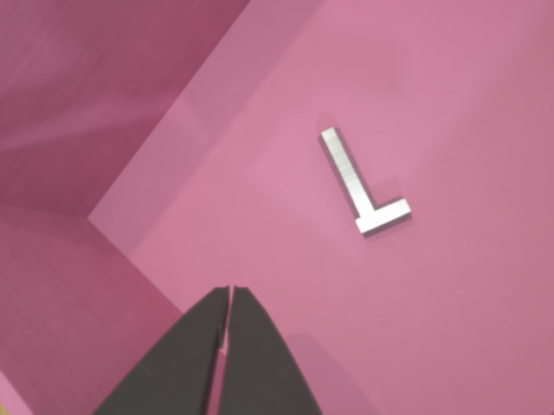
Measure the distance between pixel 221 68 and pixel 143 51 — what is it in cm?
3.8

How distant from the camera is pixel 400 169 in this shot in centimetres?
14.2

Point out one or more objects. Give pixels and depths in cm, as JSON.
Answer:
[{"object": "hex key", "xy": [359, 189], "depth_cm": 13.6}, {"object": "bin", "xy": [246, 192], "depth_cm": 15.6}]

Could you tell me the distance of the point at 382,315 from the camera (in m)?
0.14

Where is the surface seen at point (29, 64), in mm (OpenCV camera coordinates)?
(-76, -44, 111)

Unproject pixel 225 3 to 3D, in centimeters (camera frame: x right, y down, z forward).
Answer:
(-2.3, -9.0, 15.8)

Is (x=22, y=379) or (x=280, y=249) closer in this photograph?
(x=22, y=379)

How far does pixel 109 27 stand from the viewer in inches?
4.86

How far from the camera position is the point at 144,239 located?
165mm

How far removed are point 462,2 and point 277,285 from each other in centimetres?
13.7

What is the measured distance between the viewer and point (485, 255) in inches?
5.11

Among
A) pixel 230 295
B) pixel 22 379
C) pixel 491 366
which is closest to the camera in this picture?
pixel 22 379

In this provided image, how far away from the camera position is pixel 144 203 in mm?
167

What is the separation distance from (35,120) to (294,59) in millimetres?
104

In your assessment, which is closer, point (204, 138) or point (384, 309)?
point (384, 309)

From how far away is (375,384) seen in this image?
13.2cm

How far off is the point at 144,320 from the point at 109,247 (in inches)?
1.90

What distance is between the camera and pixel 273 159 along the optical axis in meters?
0.15
